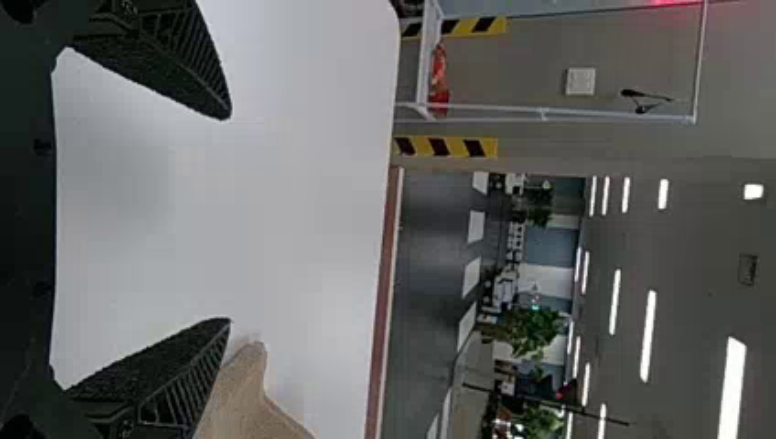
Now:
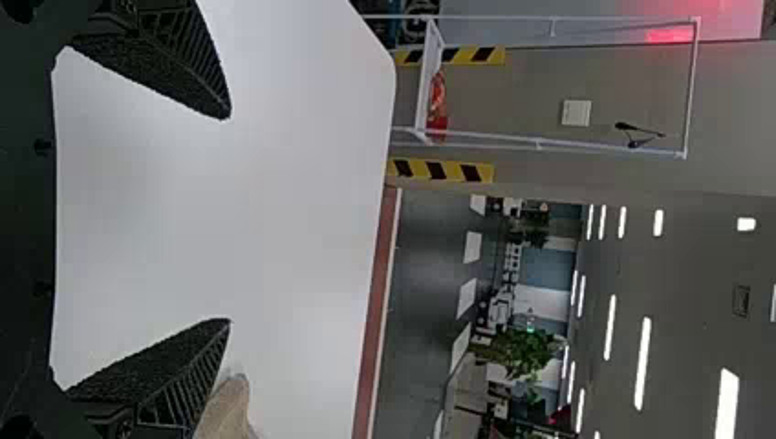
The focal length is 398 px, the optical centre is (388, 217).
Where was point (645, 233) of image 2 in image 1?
[649, 206]
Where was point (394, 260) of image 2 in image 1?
[398, 241]
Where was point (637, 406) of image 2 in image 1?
[643, 378]
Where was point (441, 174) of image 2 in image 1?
[445, 150]
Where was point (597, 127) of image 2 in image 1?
[602, 94]
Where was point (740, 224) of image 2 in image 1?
[747, 191]
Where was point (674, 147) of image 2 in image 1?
[683, 111]
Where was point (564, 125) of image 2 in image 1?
[568, 94]
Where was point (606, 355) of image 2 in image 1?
[611, 330]
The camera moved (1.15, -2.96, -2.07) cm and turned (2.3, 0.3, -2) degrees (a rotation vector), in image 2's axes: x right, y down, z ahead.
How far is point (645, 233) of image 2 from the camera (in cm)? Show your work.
Match in image 1: (649, 206)
Lens distortion: small
Without the rotation = (649, 206) rotated by (-2.3, -0.3, 2) degrees = (646, 231)
Shift in y = 231 - 233 = -2 px, too small to triangulate
Depth by eye ≈ 633.9 cm
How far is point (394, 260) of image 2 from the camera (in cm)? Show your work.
Match in image 1: (398, 241)
Lens distortion: small
Without the rotation = (398, 241) rotated by (-2.3, -0.3, 2) degrees = (395, 257)
Shift in y = 257 - 260 = -3 px, too small to triangulate
Depth by eye ≈ 323.2 cm
